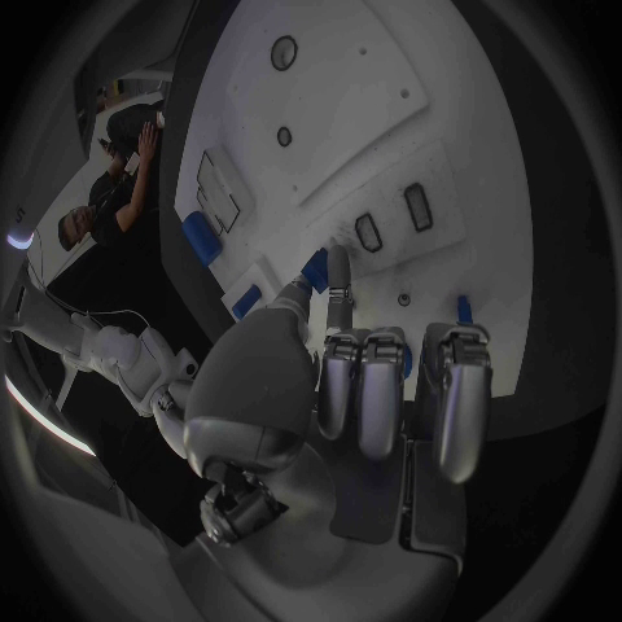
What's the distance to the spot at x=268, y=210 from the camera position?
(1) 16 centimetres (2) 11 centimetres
(1) 16 centimetres

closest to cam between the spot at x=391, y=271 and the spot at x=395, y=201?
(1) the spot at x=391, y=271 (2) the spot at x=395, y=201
(2) the spot at x=395, y=201

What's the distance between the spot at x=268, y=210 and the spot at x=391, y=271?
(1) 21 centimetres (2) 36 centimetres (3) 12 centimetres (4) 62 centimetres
(3) 12 centimetres

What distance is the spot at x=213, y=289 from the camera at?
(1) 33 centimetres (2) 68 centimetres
(1) 33 centimetres

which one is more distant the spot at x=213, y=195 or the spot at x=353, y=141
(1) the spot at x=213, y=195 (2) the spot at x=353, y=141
(1) the spot at x=213, y=195

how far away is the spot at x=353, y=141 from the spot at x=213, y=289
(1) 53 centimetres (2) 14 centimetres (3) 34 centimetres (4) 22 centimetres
(3) 34 centimetres

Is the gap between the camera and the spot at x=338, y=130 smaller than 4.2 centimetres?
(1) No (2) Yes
(1) No

